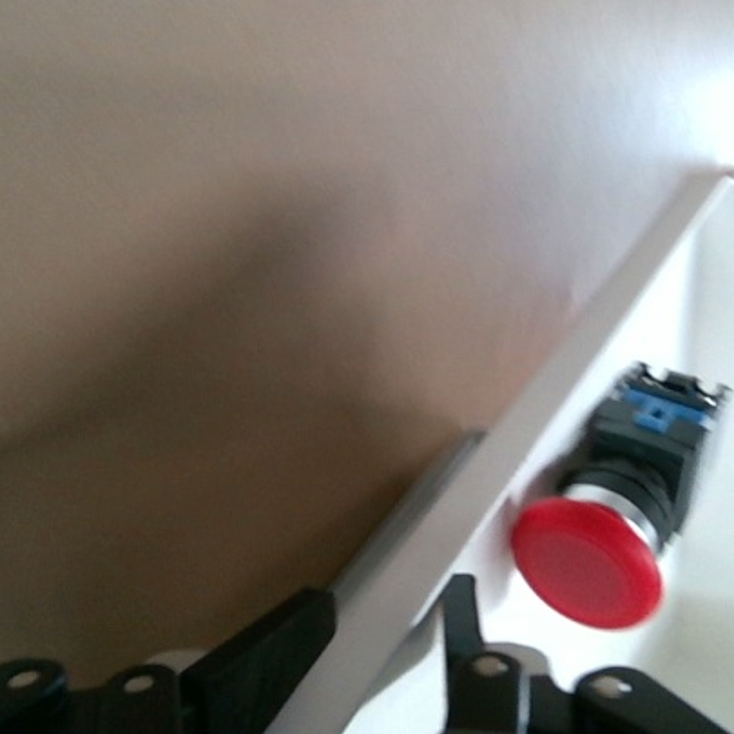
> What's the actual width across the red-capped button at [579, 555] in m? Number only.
0.041
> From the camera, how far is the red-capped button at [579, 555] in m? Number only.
0.182
